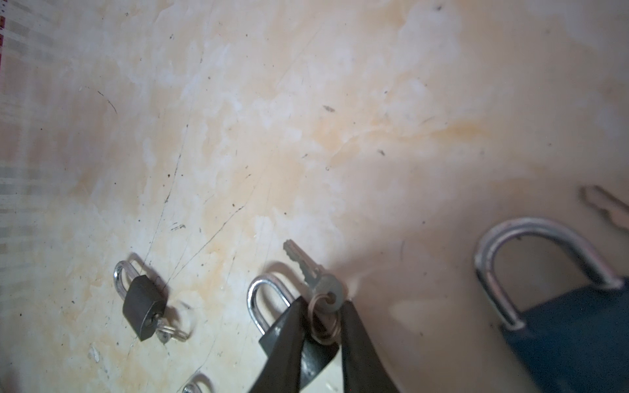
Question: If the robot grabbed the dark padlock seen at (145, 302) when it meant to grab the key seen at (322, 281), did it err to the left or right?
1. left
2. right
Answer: 1

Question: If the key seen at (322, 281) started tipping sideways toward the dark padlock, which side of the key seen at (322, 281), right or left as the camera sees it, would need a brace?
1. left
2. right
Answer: 1

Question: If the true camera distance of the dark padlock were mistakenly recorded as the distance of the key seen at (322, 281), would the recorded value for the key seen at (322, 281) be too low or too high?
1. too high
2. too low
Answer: 1

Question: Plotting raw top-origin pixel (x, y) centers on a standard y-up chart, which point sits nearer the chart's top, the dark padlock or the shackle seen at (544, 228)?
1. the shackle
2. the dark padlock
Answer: 2

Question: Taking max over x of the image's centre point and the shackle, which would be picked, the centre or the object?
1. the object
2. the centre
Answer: 1

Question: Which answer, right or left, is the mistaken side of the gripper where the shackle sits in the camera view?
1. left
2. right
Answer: 1

